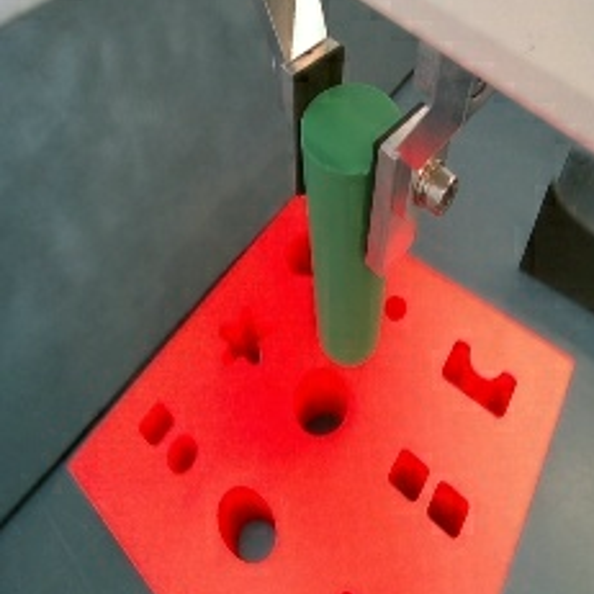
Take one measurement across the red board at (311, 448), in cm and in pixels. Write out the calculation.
Actual size ≈ 23.3 cm
Opposite edges: (160, 354), (506, 570)
Size in pixels = √((506 - 160)² + (570 - 354)²) = 408 px
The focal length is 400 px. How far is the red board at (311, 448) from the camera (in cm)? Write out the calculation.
Depth = focal length · actual size / size in pixels = 400 · 23.3 / 408 = 22.8 cm
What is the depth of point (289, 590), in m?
0.207
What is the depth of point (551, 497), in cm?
26.7
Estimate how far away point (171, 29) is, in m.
0.350
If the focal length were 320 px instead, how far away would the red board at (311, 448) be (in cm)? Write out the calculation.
Depth = focal length · actual size / size in pixels = 320 · 23.3 / 408 = 18.3 cm
